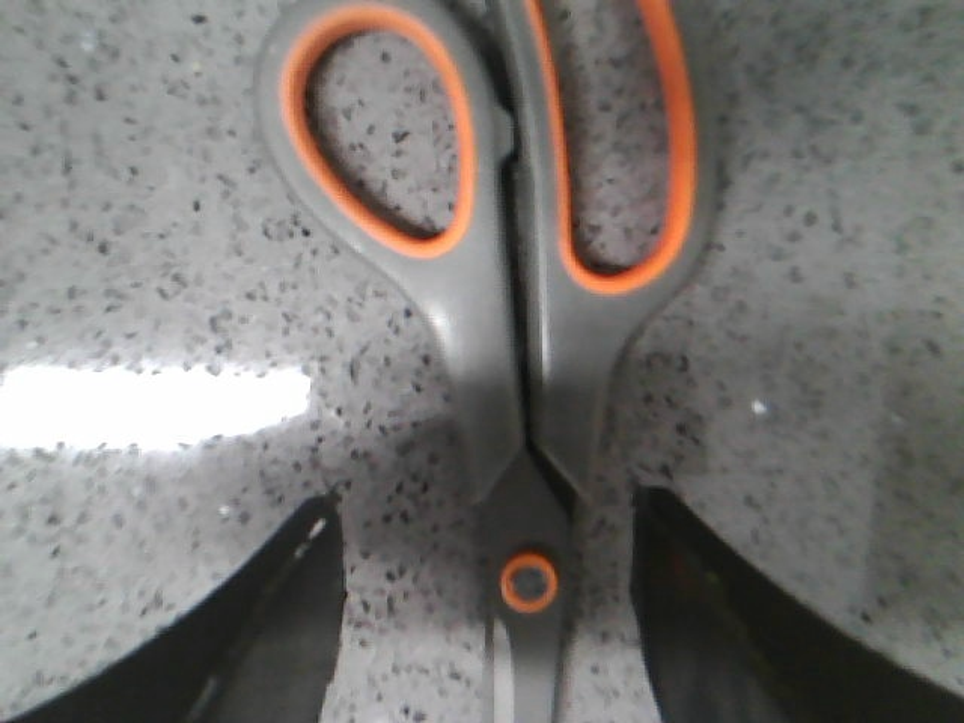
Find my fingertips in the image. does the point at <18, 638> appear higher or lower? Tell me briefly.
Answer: The point at <18, 638> is lower in the image.
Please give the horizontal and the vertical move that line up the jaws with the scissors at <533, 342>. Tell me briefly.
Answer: 0.8 cm right and 2.5 cm up in the tool frame.
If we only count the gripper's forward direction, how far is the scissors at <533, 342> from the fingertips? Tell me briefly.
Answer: Something like 2.4 cm.
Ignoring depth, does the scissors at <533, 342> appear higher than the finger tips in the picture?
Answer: Yes.
